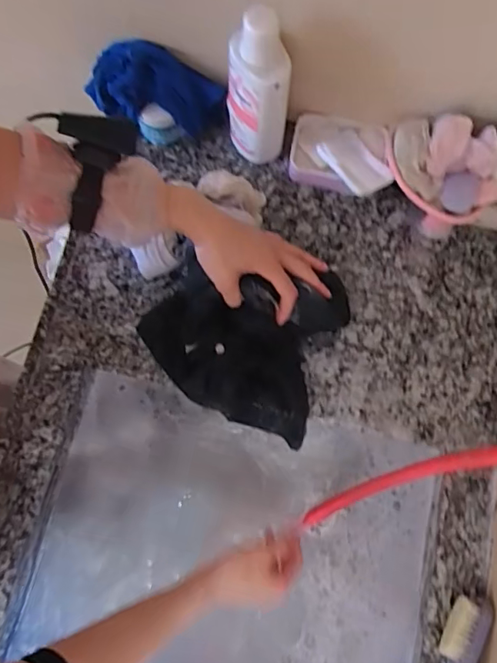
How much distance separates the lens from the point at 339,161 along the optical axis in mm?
690

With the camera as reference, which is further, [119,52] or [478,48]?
[119,52]

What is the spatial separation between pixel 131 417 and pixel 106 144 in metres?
0.427

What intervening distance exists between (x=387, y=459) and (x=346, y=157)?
42.1 centimetres

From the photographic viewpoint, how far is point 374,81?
65.4cm

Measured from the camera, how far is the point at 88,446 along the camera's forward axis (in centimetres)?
76.1

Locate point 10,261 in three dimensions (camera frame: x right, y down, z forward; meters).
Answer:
(-0.649, -0.190, 1.419)

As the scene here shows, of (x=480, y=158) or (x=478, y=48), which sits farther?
(x=480, y=158)

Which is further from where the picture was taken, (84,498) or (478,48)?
(84,498)

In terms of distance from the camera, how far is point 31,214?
48.1 cm

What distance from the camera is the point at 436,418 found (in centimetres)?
64.9

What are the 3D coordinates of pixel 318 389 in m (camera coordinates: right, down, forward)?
(0.089, 0.073, 0.657)

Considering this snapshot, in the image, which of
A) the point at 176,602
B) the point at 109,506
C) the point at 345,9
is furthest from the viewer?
the point at 109,506

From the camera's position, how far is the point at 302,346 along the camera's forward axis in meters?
0.666

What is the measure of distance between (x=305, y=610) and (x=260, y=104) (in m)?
0.653

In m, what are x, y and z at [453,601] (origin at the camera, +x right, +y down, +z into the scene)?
(0.234, 0.308, 0.595)

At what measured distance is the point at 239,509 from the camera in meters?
0.714

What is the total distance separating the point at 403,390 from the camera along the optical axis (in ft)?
2.156

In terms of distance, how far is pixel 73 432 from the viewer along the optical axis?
0.763 metres

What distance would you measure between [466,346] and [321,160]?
312 millimetres

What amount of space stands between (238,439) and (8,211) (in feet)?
1.433

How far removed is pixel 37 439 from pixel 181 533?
23.8cm

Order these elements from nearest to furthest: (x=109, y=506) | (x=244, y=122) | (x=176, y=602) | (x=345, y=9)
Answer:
1. (x=176, y=602)
2. (x=345, y=9)
3. (x=244, y=122)
4. (x=109, y=506)
